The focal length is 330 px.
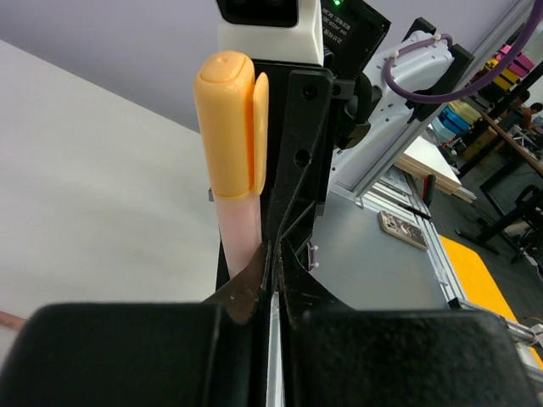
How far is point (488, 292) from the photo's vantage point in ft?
5.606

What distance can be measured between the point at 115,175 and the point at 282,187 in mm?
448

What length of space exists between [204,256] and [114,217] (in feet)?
0.459

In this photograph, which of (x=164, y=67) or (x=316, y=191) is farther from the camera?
(x=164, y=67)

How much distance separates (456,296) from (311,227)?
2.356 feet

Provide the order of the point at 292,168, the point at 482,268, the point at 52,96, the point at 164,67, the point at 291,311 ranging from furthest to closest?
1. the point at 482,268
2. the point at 164,67
3. the point at 52,96
4. the point at 292,168
5. the point at 291,311

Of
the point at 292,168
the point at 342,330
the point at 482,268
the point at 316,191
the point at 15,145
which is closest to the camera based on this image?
the point at 342,330

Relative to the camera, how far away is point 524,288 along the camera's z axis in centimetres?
312.9

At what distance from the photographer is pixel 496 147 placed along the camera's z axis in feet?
12.568

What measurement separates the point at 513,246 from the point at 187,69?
416.3 cm

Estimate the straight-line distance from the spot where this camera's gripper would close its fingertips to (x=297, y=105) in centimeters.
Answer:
7.1

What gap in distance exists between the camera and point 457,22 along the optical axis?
62.9 centimetres

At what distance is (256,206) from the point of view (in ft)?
0.400

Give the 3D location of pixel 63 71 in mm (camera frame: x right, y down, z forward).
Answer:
(-418, -262, 645)

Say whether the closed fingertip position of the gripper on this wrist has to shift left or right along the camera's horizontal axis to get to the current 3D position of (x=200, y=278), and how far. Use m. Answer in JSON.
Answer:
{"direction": "left", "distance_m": 0.107}

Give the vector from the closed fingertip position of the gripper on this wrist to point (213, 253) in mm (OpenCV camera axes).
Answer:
(-97, 57, 371)

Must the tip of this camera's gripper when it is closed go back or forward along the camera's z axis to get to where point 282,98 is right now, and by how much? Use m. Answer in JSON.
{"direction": "forward", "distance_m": 0.028}

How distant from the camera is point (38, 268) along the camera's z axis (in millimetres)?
378

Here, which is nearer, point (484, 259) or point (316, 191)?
point (316, 191)

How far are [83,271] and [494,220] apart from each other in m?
4.488

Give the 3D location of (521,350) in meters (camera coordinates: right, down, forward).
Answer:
(0.580, 0.345, 0.778)

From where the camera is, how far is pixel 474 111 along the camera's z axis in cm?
398.3

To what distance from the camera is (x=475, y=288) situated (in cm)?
166.6

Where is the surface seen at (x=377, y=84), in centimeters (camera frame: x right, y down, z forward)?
(11.3, -13.4, 36.8)

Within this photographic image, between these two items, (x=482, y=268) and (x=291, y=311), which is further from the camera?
(x=482, y=268)

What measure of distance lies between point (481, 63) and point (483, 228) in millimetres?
3661

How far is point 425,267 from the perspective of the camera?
81.0 cm
